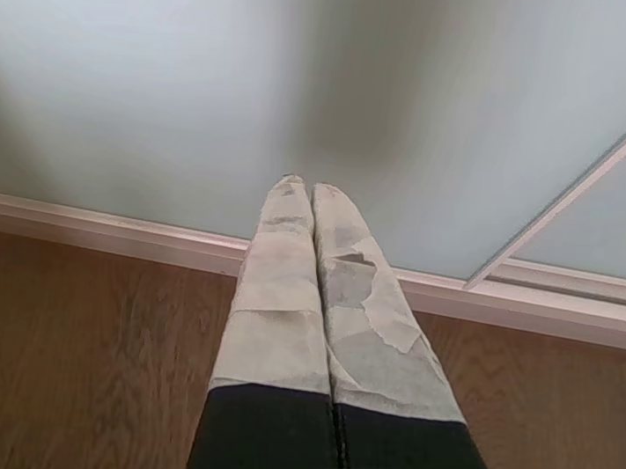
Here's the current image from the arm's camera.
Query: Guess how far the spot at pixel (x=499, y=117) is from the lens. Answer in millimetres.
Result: 471
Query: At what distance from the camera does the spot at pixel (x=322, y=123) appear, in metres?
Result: 0.500
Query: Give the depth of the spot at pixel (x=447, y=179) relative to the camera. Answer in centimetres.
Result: 56.1
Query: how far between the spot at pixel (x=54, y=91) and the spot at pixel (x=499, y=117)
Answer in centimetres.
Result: 39.5
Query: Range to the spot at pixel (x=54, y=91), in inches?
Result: 19.7
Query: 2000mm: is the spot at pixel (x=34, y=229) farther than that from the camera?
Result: No.
